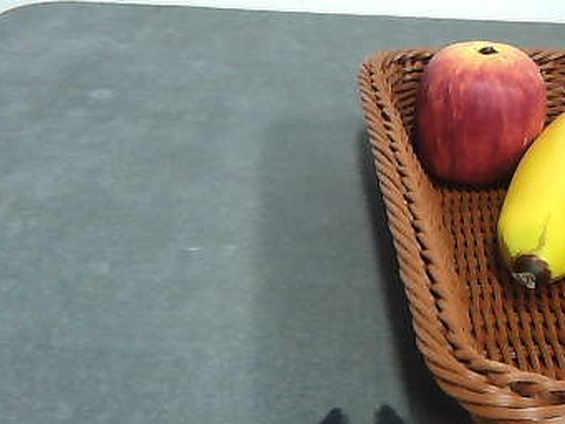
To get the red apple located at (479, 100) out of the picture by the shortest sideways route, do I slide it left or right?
right
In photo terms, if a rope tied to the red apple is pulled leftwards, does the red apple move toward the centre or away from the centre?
toward the centre
